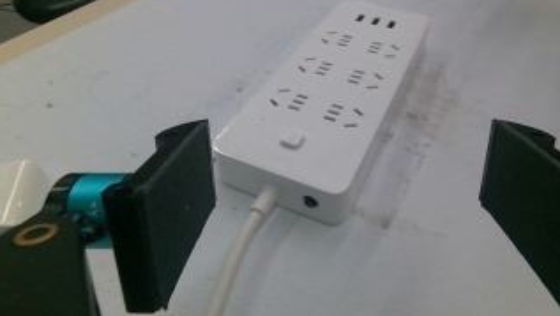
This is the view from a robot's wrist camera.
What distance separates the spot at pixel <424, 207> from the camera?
Roughly 22.5 cm.
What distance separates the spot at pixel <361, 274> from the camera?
Roughly 20.1 cm.
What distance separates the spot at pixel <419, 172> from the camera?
Roughly 24.3 cm.
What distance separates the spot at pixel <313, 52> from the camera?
Roughly 29.3 cm.
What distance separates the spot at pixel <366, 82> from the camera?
Roughly 26.3 cm.
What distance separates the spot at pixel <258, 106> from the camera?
Roughly 25.2 cm.
